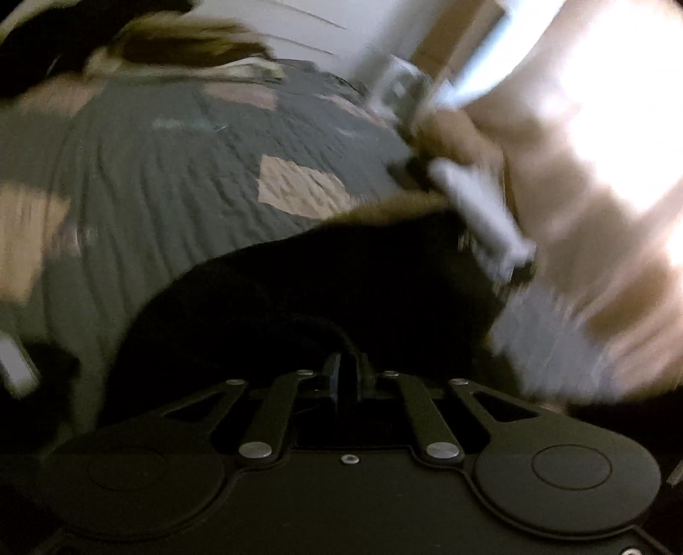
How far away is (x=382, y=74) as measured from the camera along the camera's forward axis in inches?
55.31

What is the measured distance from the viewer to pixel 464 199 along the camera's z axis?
2.338ft

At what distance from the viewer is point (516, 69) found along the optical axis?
1228 millimetres

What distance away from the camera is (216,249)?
15.53 inches

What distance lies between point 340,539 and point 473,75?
202.0 centimetres

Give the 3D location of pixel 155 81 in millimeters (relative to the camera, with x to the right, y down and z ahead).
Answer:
(-545, -563, 641)

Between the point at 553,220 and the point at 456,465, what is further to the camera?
the point at 553,220

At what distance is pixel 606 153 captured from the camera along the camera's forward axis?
1.043 m

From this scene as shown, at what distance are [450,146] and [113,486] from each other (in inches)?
61.23

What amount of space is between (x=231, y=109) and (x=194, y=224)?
47.2 centimetres

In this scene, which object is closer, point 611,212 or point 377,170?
point 377,170

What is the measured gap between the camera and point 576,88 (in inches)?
41.18

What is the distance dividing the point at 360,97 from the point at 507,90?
2.600ft

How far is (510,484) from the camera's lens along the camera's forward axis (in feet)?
0.150

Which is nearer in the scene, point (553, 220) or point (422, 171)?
point (422, 171)

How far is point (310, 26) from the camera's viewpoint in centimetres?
116.3

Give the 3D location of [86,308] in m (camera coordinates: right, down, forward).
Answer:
(-0.277, 0.028, 0.250)

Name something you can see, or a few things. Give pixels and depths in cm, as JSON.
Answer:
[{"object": "curtain", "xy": [576, 170], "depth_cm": 118.1}, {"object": "black garment", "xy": [320, 277], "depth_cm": 35.3}, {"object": "white fan", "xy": [401, 89], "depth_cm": 152.5}, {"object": "grey patchwork quilt", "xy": [170, 170], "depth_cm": 44.9}]
